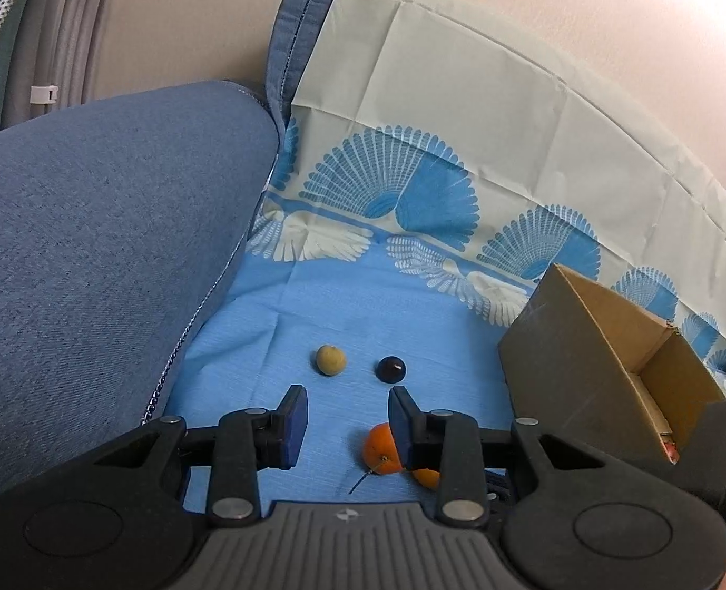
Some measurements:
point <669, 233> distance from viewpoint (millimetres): 646
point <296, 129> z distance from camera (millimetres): 516
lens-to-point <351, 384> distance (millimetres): 345
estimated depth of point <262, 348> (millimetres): 333
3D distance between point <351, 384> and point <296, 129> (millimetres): 368
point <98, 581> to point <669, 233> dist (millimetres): 944
